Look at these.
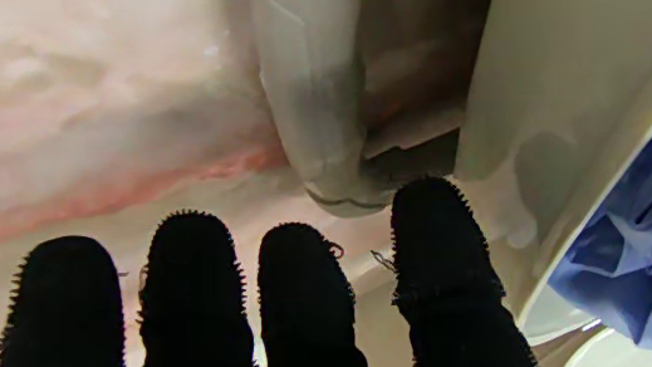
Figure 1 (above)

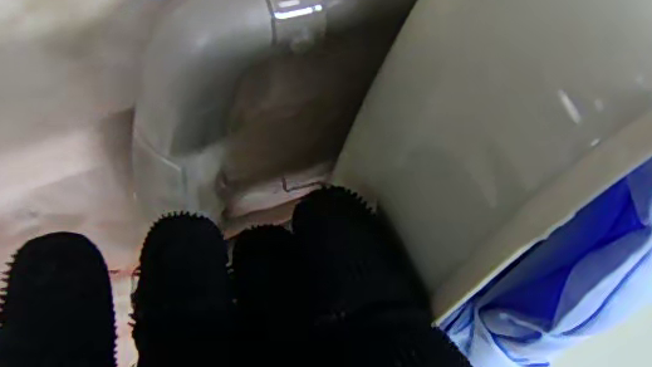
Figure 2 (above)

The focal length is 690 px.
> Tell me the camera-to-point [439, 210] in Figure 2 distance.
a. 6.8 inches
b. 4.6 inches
b.
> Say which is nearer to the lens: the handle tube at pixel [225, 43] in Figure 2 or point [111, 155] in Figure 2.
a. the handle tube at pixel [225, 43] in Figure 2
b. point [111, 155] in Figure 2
a.
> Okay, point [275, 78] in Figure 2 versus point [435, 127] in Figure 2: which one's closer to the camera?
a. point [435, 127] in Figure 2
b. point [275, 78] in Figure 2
a.
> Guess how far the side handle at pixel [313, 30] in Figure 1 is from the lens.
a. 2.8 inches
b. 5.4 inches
b.
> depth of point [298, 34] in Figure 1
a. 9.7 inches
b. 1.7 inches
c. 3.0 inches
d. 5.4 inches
d.
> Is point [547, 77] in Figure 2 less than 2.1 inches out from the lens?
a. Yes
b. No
b.
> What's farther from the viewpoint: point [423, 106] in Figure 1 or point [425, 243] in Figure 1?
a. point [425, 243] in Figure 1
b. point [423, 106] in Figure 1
b.
